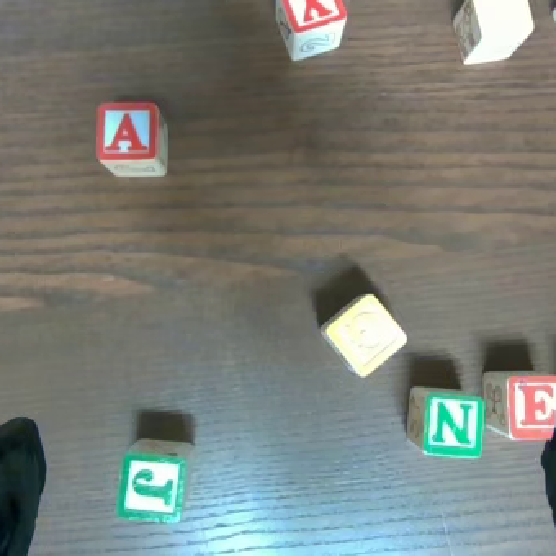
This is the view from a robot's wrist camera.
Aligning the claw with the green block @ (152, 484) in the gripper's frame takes 6cm to the left and 13cm down.
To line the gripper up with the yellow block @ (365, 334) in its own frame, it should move 4cm to the right and 7cm down.
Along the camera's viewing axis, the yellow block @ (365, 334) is 26cm out.
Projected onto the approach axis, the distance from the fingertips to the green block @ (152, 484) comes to 11cm.
